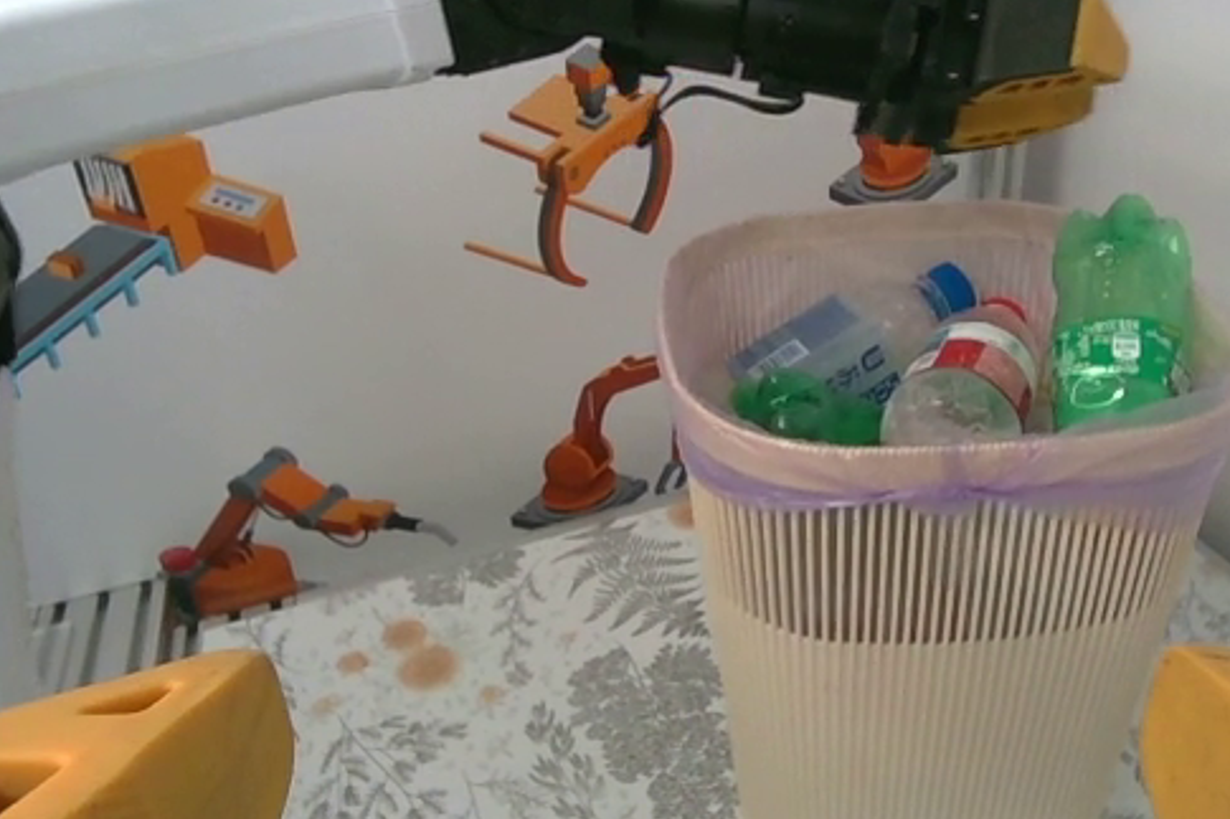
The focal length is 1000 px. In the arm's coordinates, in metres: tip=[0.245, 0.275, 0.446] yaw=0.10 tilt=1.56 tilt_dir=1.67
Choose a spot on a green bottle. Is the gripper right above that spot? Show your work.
Green bottle: pixel (1122, 267)
Where the gripper would land: below the image
Error right in the image ≈ 0.184 m
Error up in the image ≈ 0.351 m
Image right, in the arm's axes = (cos(yaw), sin(yaw)) = (cos(0.10), sin(0.10)) = (0.995, 0.100)
Image up, in the arm's axes = (-sin(yaw), cos(yaw)) = (-0.100, 0.995)
Move = error right × image right + error up × image up = 0.184 × (0.995, 0.100) + 0.351 × (-0.100, 0.995) = (0.148, 0.368) m
Goal = tip + move = (0.245, 0.275) + (0.148, 0.368) = (0.393, 0.643) m
Length of the move = √(0.148² + 0.368²) = 0.397 m
Lined up (within 0.02 m)? 0.397 ≥ 0.02, so no
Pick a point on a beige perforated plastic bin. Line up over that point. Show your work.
Beige perforated plastic bin: pixel (937, 617)
Where the gripper would land: below the image
Error right in the image ≈ 0.087 m
Error up in the image ≈ 0.242 m
Image right, in the arm's axes = (cos(yaw), sin(yaw)) = (cos(0.10), sin(0.10)) = (0.995, 0.100)
Image up, in the arm's axes = (-sin(yaw), cos(yaw)) = (-0.100, 0.995)
Move = error right × image right + error up × image up = 0.087 × (0.995, 0.100) + 0.242 × (-0.100, 0.995) = (0.062, 0.249) m
Goal = tip + move = (0.245, 0.275) + (0.062, 0.249) = (0.307, 0.524) m
Length of the move = √(0.062² + 0.249²) = 0.257 m
Lined up already (within 0.02 m)? 0.257 ≥ 0.02, so no
